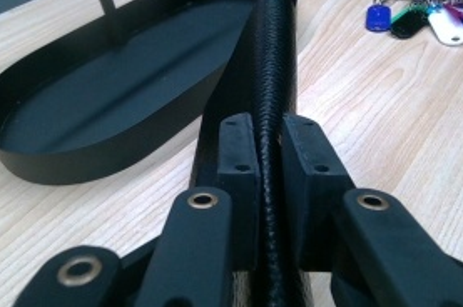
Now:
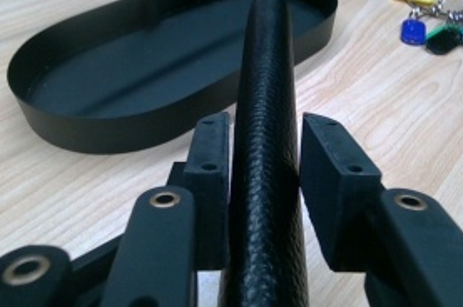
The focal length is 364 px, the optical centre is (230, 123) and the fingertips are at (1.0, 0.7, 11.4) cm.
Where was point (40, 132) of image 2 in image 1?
[13, 169]
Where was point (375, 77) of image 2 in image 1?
[339, 70]
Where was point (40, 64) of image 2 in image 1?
[11, 100]
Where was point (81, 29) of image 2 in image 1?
[48, 59]
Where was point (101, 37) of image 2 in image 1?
[69, 64]
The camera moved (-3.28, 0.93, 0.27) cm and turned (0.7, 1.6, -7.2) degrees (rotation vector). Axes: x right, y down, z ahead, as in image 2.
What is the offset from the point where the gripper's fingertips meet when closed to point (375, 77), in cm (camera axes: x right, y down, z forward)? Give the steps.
Same point in image 1: (339, 70)
Lens distortion: small
With the camera's turn undone = (339, 70) rotated by (-0.7, -1.6, 7.2) degrees = (333, 88)
Disparity in x = 333 − 375 = -42 px
Pixels from centre = 333 − 230 = 103 px
Depth = (focal length × move right − pixels from centre × move ahead) / disparity = (364 × (-3.28) − 103 × 0.27) / (-42) = (-1193.92 − 27.81) / (-42) = -1221.73 / (-42) = 29.1 cm
Right of the camera = (x − centre x) × depth / focal length = (375 − 230) × 29.1 / 364 = 11.6 cm
Down from the camera = (y − centre y) × depth / focal length = (77 − 123) × 29.1 / 364 = -3.7 cm
From the fingertips = (right, down, depth) − fingertips = (11.6, -3.7, 29.1) − (1.0, 0.7, 11.4) = (10.6, -4.4, 17.7) cm
Between the fingers? no
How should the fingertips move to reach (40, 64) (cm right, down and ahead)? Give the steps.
Same point in image 1: (11, 100)
Lens distortion: small
With the camera's turn undone = (11, 100) rotated by (-0.7, -1.6, 7.2) degrees = (2, 76)
Disparity in x = 2 − 40 = -38 px
Pixels from centre = 2 − 230 = -228 px
Depth = (focal length × move right − pixels from centre × move ahead) / disparity = (364 × (-3.28) − (-228) × 0.27) / (-38) = (-1193.92 − (-61.56)) / (-38) = -1132.36 / (-38) = 29.8 cm
Right of the camera = (x − centre x) × depth / focal length = (40 − 230) × 29.8 / 364 = -15.6 cm
Down from the camera = (y − centre y) × depth / focal length = (64 − 123) × 29.8 / 364 = -4.8 cm
From the fingertips = (right, down, depth) − fingertips = (-15.6, -4.8, 29.8) − (1.0, 0.7, 11.4) = (-16.6, -5.5, 18.4) cm
Between the fingers? no
